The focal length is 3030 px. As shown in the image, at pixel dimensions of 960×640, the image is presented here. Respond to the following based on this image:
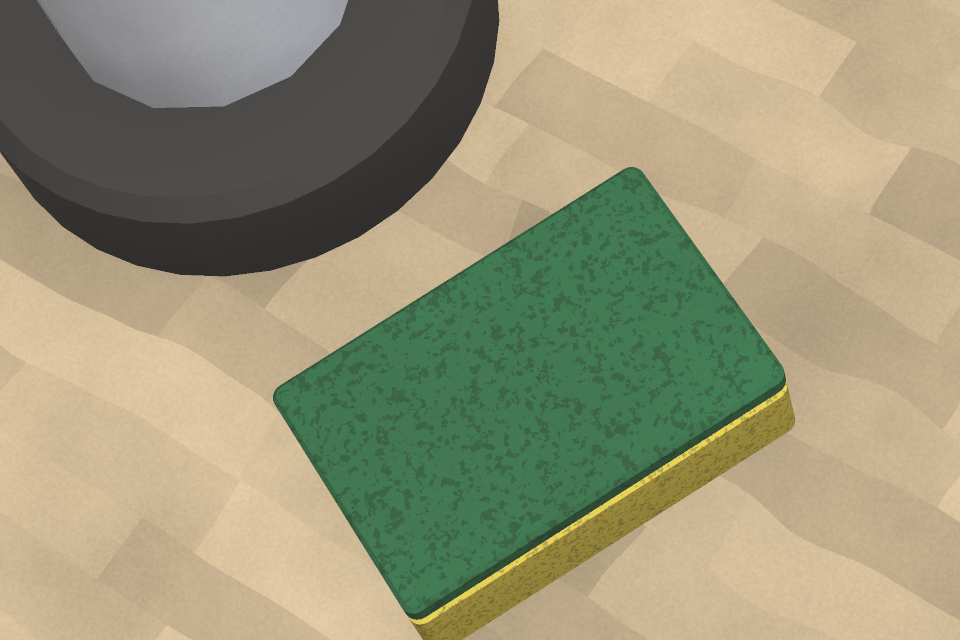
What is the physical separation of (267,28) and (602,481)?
112mm

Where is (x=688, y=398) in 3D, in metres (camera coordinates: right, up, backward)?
(0.040, -0.015, -0.582)

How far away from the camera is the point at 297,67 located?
61.8 cm

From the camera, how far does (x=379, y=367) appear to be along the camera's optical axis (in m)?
0.596

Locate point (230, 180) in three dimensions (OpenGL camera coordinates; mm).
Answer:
(-50, 28, -611)

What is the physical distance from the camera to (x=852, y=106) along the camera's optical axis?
63.2 centimetres

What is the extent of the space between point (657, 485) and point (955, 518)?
0.059 meters

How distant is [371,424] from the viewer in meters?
0.591

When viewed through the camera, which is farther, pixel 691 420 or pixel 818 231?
pixel 818 231

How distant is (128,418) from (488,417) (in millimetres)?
88

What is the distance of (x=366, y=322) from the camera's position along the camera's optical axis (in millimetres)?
632

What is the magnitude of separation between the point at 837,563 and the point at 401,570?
8.6 cm

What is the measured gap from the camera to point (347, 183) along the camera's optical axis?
61.5cm

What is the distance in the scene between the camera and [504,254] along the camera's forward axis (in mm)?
600

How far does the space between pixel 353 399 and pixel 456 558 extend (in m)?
0.040

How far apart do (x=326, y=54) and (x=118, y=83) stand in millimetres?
43

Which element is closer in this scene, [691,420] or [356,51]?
[691,420]

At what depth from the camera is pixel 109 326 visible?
642mm

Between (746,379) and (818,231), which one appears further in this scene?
(818,231)

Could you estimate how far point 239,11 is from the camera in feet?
1.935

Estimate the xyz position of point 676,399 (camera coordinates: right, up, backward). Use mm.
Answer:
(38, -15, -582)
